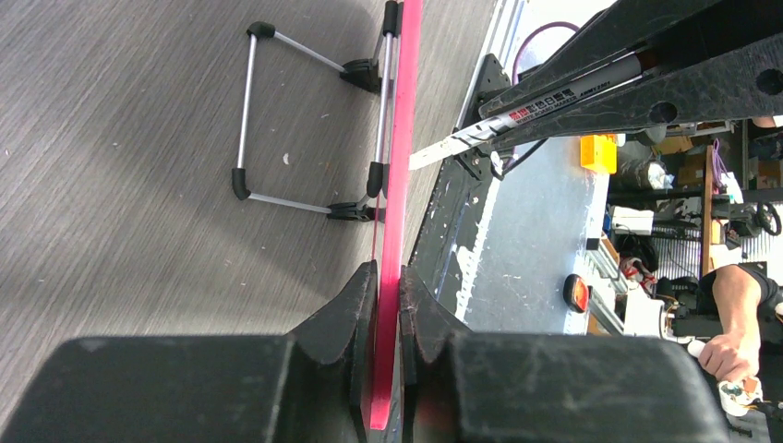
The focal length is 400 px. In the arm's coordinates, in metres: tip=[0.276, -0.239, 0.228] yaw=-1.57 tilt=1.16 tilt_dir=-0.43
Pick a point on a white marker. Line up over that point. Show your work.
White marker: at (623, 69)
Where the gripper would land: (192, 269)
Gap right in the image ≈ 0.080 m
Gap up in the image ≈ 0.085 m
Image right, in the arm's axes = (cos(yaw), sin(yaw)) = (cos(-1.57), sin(-1.57)) = (0.001, -1.000)
Image up, in the arm's axes = (-sin(yaw), cos(yaw)) = (1.000, 0.001)
Move = gap right × image right + gap up × image up = 0.080 × (0.001, -1.000) + 0.085 × (1.000, 0.001) = (0.085, -0.080) m
Goal = tip + move = (0.276, -0.239) + (0.085, -0.080) = (0.361, -0.319) m
Distance to move = √(0.085² + (-0.080)²) = 0.117 m
Lined up to begin with (within 0.02 m)? 0.117 ≥ 0.02, so no
